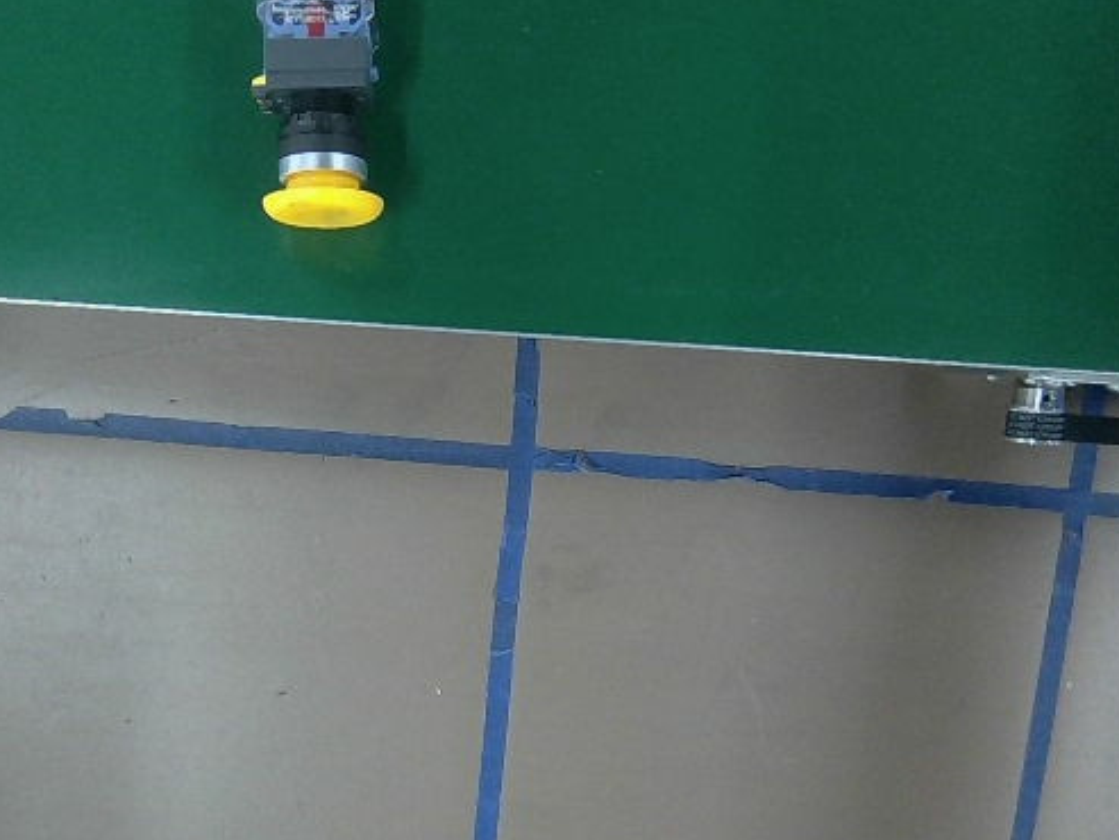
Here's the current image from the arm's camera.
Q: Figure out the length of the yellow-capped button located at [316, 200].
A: 1.5 inches
